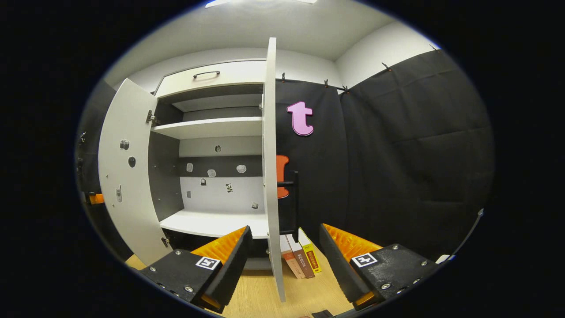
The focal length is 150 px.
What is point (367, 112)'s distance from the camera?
82.7 cm

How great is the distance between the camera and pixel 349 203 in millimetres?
923

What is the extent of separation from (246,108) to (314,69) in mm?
1396

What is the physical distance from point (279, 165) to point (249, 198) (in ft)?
0.944

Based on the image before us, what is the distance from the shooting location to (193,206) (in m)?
0.574

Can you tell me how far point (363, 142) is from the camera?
0.867 m

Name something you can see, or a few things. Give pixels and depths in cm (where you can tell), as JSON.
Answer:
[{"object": "wooden floor", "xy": [260, 291]}, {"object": "black handle", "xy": [206, 74], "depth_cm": 35.5}]

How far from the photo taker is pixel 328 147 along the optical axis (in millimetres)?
912

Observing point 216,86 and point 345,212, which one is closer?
point 216,86

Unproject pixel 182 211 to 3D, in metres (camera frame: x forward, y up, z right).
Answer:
(0.522, -0.269, -0.489)

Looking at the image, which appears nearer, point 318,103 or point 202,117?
point 202,117

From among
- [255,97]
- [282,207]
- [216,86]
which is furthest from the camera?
[282,207]

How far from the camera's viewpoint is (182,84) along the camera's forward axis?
336mm

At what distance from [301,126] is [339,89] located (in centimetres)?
62.1

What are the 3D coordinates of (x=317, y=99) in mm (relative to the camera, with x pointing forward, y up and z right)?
(939, 531, 254)

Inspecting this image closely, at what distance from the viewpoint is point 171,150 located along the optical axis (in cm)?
49.7

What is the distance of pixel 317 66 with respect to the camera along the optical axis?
140.7 cm

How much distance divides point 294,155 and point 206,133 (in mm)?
519
